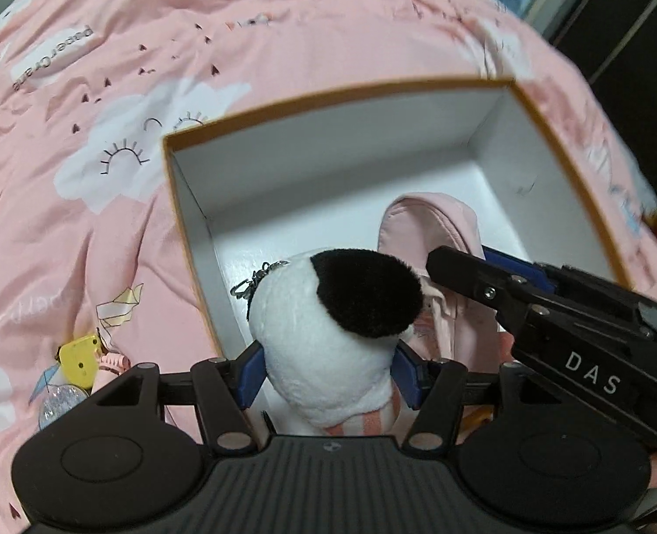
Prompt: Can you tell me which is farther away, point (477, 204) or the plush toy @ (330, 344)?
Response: point (477, 204)

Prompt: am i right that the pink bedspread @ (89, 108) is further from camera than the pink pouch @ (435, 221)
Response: yes

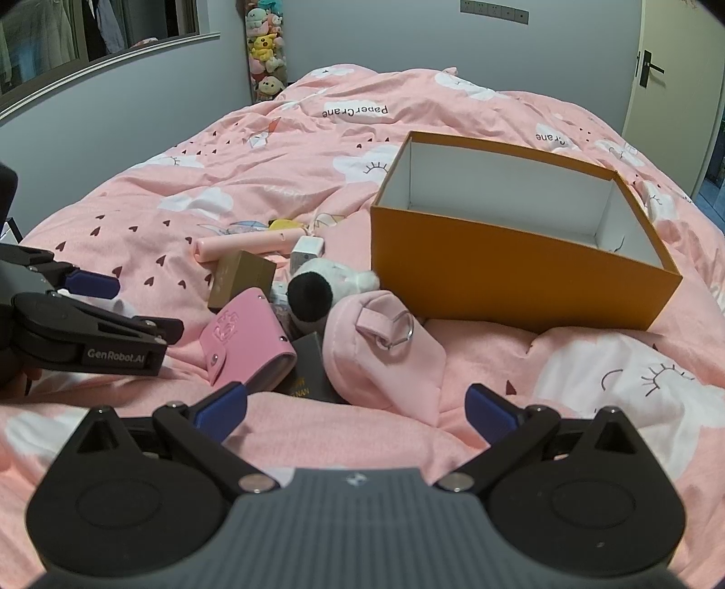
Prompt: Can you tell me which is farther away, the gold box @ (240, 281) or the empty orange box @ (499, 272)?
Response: the gold box

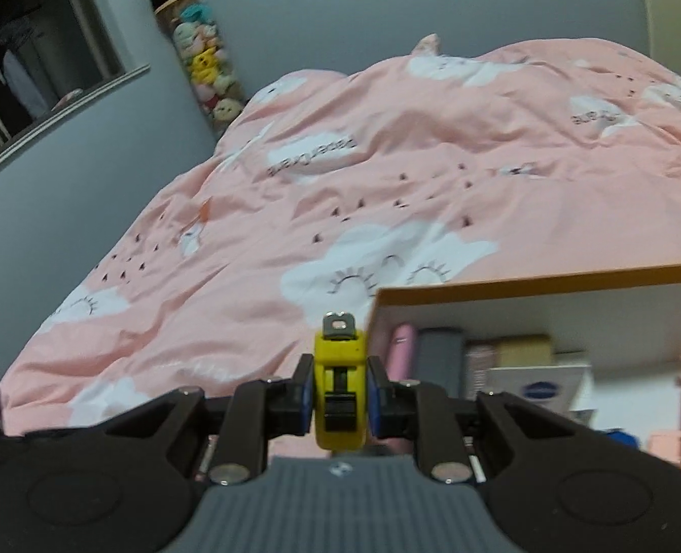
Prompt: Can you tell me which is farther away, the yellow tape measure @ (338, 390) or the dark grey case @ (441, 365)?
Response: the dark grey case

